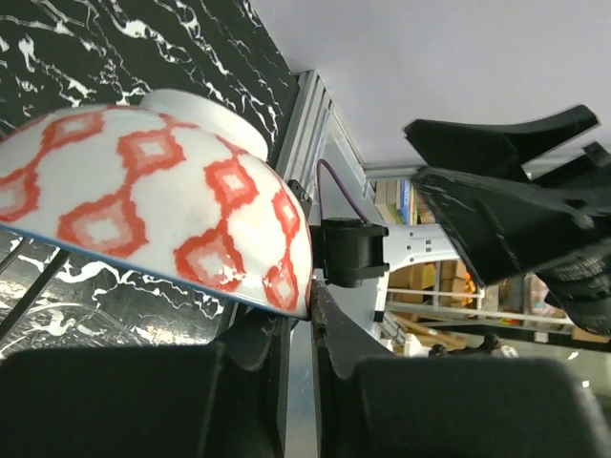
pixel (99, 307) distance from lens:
31.2 cm
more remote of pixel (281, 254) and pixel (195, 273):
pixel (281, 254)
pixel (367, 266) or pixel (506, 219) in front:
pixel (506, 219)
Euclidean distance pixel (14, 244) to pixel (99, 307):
8.3 cm
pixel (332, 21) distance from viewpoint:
54.5 cm
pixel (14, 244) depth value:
25.7 cm
